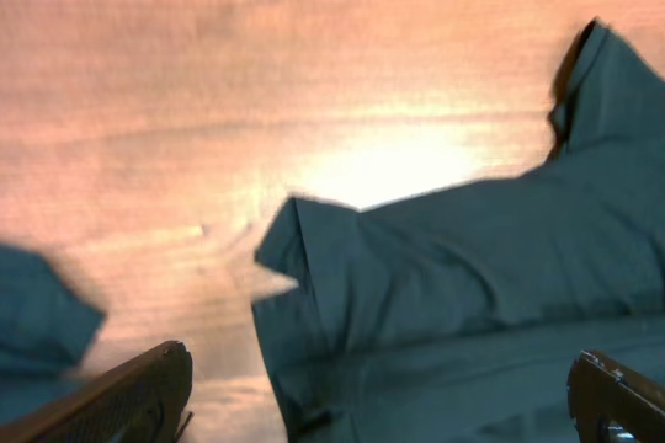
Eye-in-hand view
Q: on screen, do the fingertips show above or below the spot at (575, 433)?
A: In the image, the fingertips are above the spot at (575, 433).
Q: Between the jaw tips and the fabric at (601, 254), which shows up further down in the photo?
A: In the photo, the jaw tips appear further down.
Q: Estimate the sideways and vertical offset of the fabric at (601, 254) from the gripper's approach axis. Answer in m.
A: To line the gripper up with the fabric at (601, 254) in its own frame, it should move 0.206 meters to the right and 0.120 meters down.
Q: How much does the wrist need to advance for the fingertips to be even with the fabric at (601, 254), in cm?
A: 25.4 centimeters forward.
